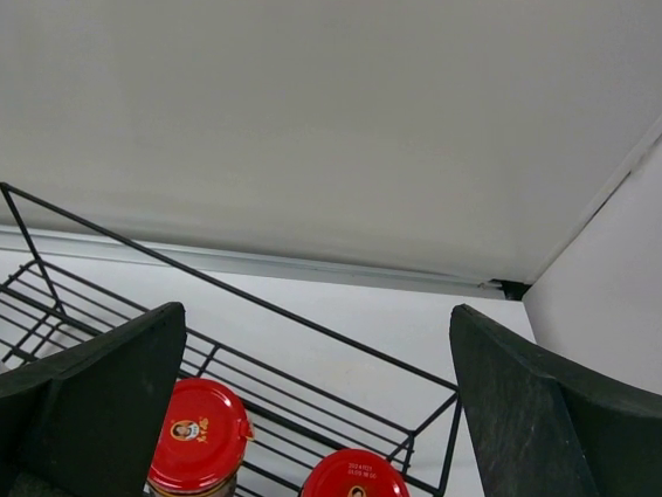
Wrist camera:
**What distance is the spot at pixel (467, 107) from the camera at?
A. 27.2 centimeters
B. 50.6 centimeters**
B

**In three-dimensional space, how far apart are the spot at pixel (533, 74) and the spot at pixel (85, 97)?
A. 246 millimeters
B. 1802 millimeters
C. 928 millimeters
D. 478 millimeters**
D

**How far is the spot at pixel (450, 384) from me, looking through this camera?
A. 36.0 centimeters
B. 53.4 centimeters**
A

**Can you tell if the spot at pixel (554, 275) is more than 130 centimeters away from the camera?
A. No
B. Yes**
A

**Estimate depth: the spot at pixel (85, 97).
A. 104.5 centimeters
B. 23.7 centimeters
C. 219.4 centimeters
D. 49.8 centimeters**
D

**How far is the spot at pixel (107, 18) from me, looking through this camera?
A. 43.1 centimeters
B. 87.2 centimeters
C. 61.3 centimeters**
A

